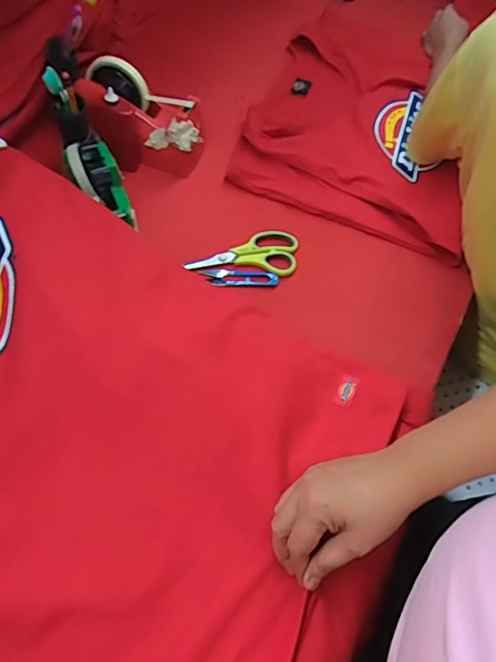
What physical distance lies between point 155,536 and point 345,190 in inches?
21.78

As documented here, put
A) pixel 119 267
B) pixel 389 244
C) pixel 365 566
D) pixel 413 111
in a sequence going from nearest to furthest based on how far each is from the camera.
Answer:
pixel 365 566 → pixel 119 267 → pixel 389 244 → pixel 413 111

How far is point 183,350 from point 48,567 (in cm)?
23.2

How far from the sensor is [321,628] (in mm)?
445

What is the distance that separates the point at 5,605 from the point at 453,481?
0.383m

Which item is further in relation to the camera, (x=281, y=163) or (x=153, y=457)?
(x=281, y=163)

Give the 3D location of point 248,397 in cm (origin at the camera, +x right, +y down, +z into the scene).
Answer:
(0.0, 7.1, 52.4)

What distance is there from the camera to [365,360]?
1.951ft

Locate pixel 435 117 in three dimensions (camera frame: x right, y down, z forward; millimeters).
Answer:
(272, -310, 714)

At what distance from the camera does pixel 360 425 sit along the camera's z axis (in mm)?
539

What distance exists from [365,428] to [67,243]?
37.5cm

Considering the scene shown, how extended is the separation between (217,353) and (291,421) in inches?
4.27

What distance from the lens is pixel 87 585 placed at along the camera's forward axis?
43.2cm

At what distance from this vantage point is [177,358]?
1.688 feet

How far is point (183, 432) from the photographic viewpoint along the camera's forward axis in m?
0.494

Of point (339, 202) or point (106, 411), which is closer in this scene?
point (106, 411)

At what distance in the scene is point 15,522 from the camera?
0.433 m

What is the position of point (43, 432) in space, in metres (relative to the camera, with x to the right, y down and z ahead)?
(-0.193, 0.096, 0.462)

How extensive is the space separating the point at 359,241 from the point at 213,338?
29.8cm

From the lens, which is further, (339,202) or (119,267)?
(339,202)

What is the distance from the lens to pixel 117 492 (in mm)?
466

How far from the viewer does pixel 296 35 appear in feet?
2.958

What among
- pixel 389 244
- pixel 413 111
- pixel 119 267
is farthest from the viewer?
pixel 413 111
